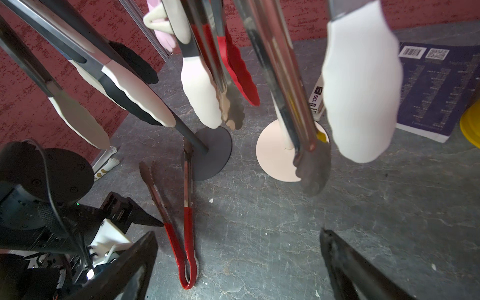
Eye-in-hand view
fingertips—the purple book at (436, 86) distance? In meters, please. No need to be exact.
It's 0.41 m.
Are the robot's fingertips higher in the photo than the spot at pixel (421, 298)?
Yes.
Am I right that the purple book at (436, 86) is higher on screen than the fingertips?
Yes.
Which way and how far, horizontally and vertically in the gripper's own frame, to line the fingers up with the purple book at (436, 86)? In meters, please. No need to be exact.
Shift 0.33 m to the right and 0.05 m up.
